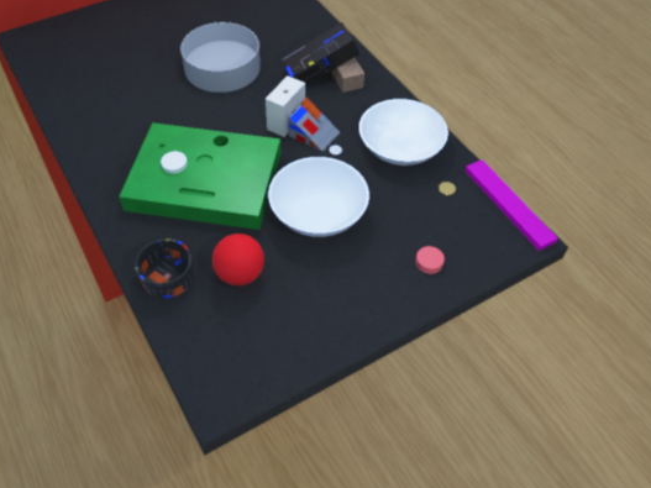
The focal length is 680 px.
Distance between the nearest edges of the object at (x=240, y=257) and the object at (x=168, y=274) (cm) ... 2.7 centimeters
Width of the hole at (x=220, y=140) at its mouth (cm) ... 2.3 centimeters
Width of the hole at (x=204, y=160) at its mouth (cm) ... 2.4 centimeters
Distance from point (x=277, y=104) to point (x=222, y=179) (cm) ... 14.7 centimeters
